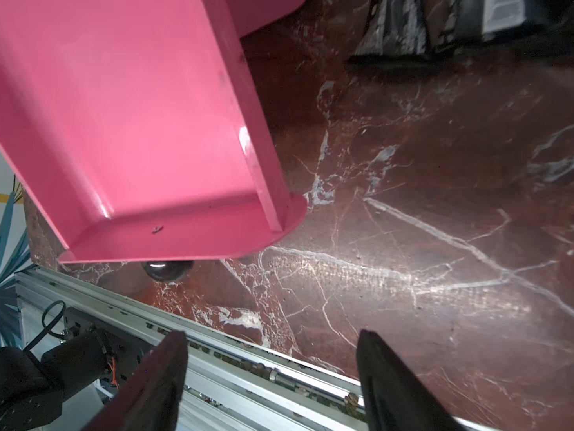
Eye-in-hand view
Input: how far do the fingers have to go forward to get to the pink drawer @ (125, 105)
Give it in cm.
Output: 9.0
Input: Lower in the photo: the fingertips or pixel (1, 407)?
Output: pixel (1, 407)
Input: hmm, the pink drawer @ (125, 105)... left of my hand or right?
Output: left
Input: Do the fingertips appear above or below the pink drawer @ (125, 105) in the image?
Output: below
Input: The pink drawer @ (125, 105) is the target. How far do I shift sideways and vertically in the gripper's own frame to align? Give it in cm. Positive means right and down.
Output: (-8.3, -6.3)
